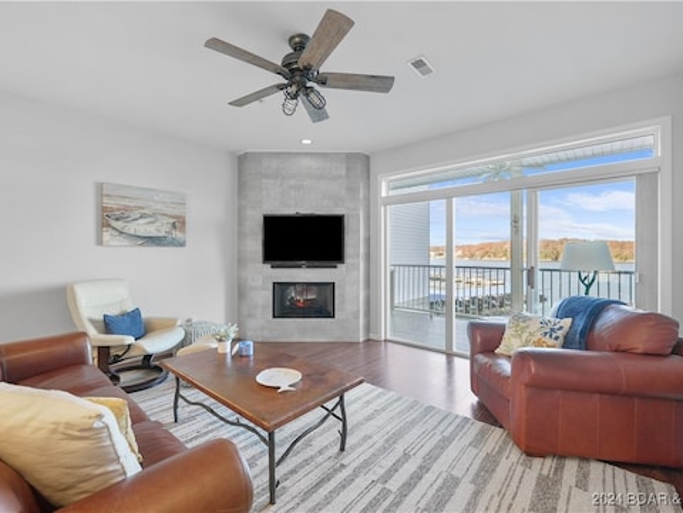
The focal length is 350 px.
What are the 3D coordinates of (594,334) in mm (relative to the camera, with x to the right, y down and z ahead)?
(1667, 520, 2515)

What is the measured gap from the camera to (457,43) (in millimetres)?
2368

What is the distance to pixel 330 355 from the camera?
13.3ft

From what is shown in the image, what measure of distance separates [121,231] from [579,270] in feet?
14.2

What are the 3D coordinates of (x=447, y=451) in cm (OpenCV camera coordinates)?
(61, 116, 215)

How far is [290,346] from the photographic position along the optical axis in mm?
4406

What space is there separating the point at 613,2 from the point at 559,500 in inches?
104

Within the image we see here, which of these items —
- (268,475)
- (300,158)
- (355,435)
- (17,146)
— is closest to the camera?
(268,475)

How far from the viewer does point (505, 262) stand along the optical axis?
393 cm

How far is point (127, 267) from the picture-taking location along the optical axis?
3.57 metres

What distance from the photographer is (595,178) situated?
3.36 m

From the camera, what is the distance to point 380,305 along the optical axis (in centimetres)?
483

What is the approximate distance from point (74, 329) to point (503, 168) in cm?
468

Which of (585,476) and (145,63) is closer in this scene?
(585,476)

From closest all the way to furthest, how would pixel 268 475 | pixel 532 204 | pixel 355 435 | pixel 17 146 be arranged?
pixel 268 475
pixel 355 435
pixel 17 146
pixel 532 204

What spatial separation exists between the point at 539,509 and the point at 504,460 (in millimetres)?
357

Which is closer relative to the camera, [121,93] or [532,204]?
[121,93]

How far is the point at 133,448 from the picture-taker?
3.56ft

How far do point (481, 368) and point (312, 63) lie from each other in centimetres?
234

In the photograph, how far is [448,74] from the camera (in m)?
2.77

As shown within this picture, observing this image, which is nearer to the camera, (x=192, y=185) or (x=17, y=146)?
(x=17, y=146)

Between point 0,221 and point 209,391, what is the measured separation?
8.67 feet

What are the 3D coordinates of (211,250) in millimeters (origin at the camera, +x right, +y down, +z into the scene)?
(-1737, -84, 4408)
